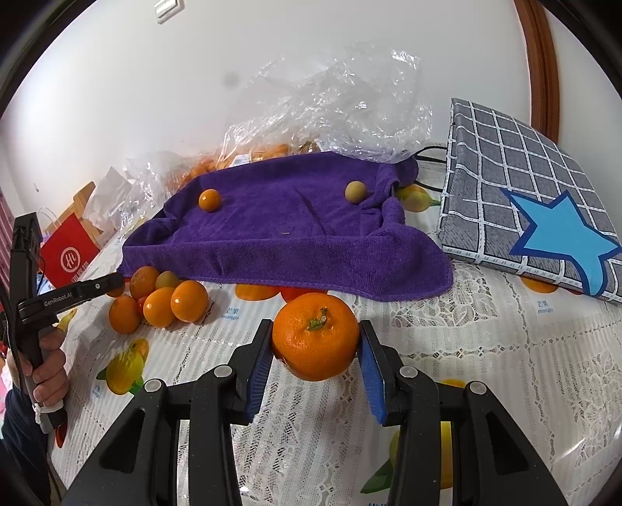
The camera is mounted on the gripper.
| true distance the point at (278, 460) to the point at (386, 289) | 126 millimetres |
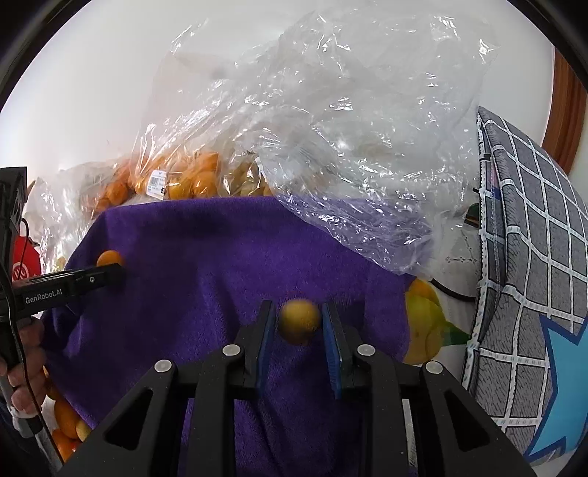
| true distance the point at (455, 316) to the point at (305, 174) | 156 millimetres |
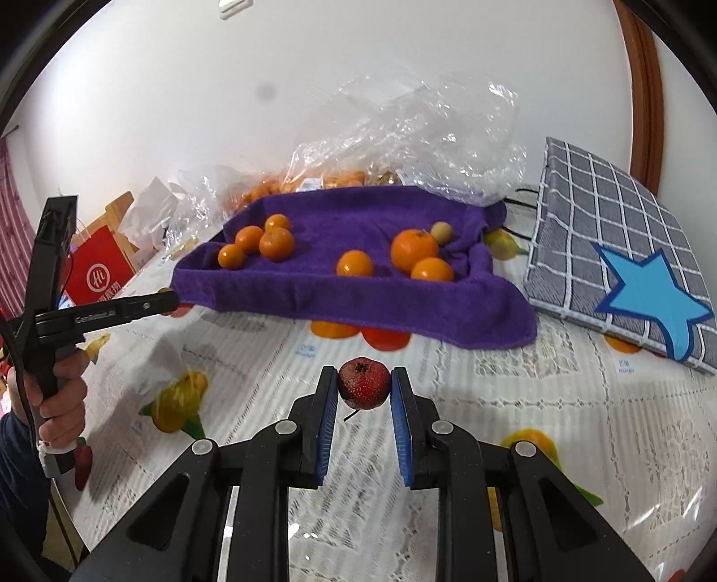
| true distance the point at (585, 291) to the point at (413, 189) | 241 millimetres |
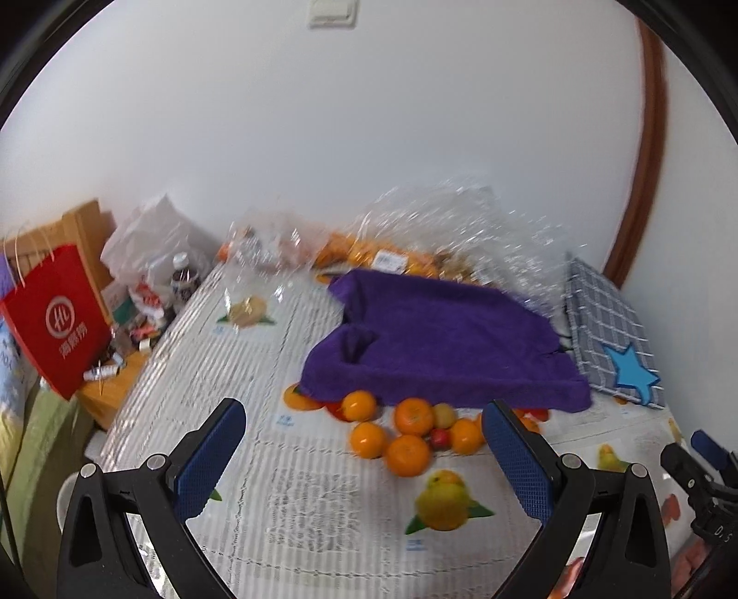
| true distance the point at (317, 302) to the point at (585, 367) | 435 millimetres |
